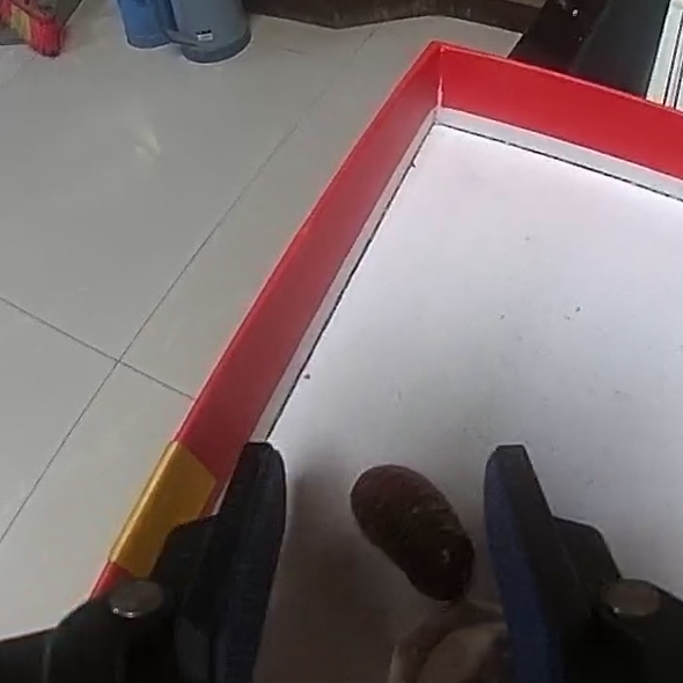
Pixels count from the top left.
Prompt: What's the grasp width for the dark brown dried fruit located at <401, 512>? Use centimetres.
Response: 1.6

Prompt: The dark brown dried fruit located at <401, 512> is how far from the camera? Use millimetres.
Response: 136

